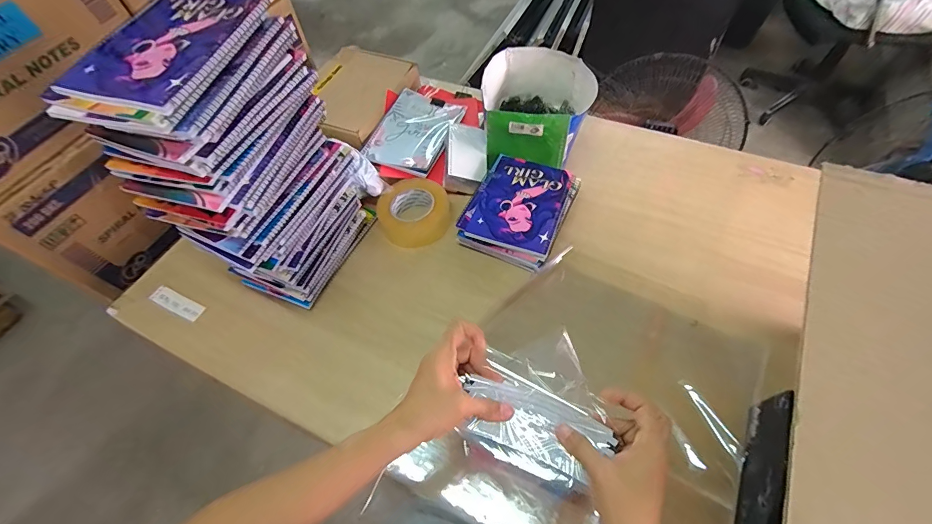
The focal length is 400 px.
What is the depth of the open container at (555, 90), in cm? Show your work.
Edges: (540, 47), (541, 164)
Physical size ≈ 24.1 cm
Apparent size = √((541 − 540)² + (164 − 47)²) = 117 px
Distance from the camera = focal length × physical size ÷ apparent size = 400 × 24.1 ÷ 117 = 82.4 cm
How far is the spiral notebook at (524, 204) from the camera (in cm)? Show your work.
Edges: (536, 163), (497, 248)
Physical size ≈ 17.3 cm
Apparent size = √((536 − 497)² + (248 − 163)²) = 94 px
Distance from the camera = focal length × physical size ÷ apparent size = 400 × 17.3 ÷ 94 = 73.6 cm
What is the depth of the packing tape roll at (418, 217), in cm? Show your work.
Edges: (376, 212), (451, 212)
Physical size ≈ 14.1 cm
Apparent size = 451 − 376 = 75 px
Distance from the camera = focal length × physical size ÷ apparent size = 400 × 14.1 ÷ 75 = 75.2 cm
